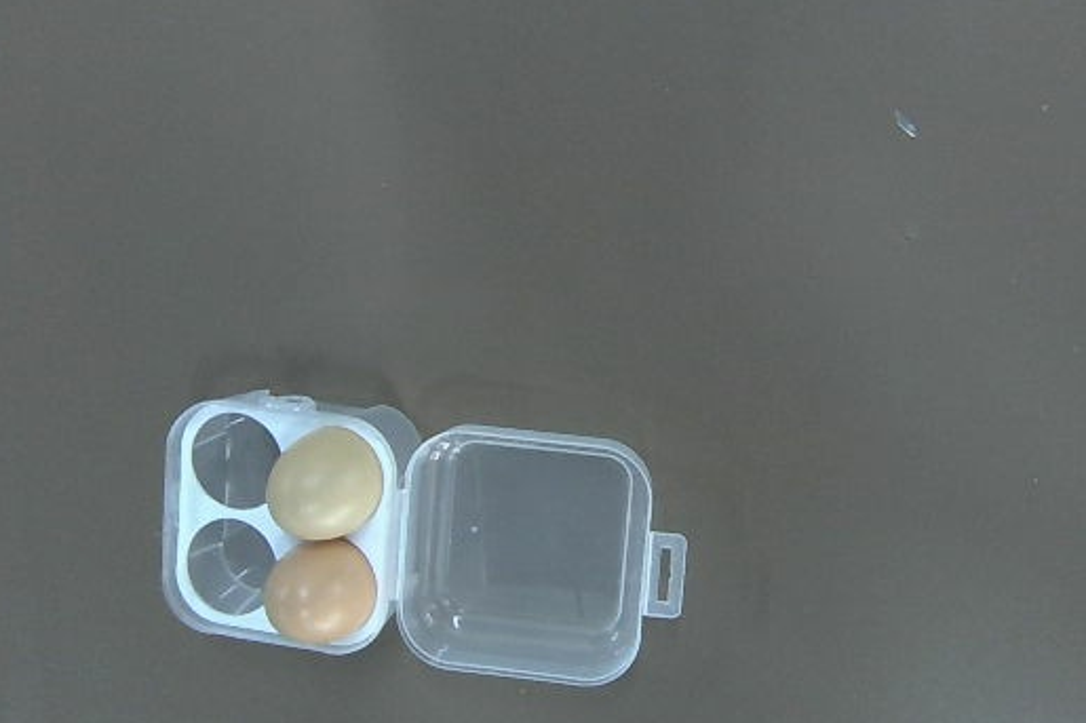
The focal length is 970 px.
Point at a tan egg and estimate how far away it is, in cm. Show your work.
Pixel: (325, 483)
Edges: (284, 528), (367, 445)
Span in pixels = √((367 - 284)² + (528 - 445)²) = 117 px
True span ≈ 4.4 cm
Depth = focal length · true span / span in pixels = 970 · 4.4 / 117 = 36.5 cm
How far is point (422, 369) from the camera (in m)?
0.427
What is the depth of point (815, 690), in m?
0.415
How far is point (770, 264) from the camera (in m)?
0.398
